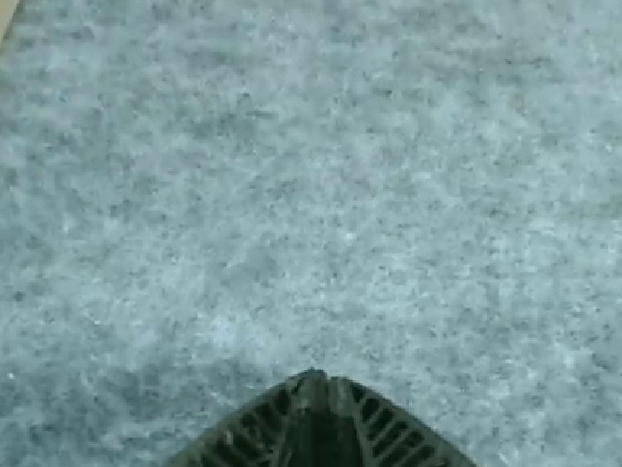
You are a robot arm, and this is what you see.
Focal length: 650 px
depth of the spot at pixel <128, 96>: 0.172 meters
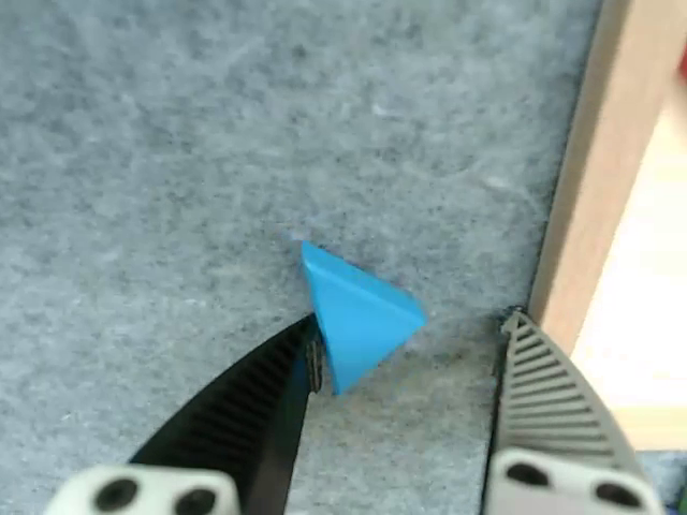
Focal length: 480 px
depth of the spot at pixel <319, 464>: 0.162 meters
